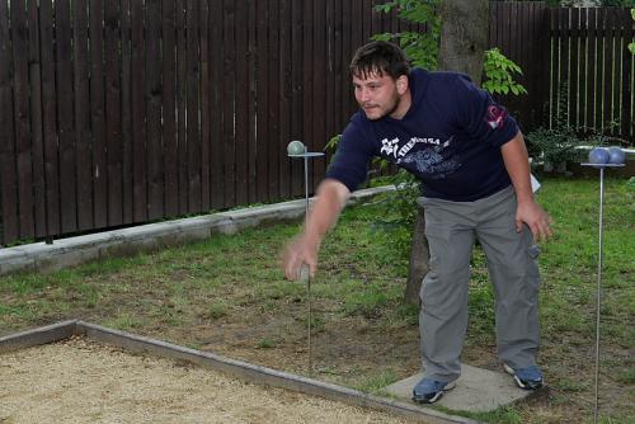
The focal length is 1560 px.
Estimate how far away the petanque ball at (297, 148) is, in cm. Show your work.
Endpoints: (286, 148), (306, 148)
True size ≈ 10.0 cm
Size in pixels = 306 - 286 = 20 px
Depth = focal length * true size / size in pixels = 1560 * 10.0 / 20 = 780.0 cm
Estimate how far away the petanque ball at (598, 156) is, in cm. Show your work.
Endpoints: (588, 156), (609, 156)
True size ≈ 8.9 cm
Size in pixels = 609 - 588 = 21 px
Depth = focal length * true size / size in pixels = 1560 * 8.9 / 21 = 661.1 cm
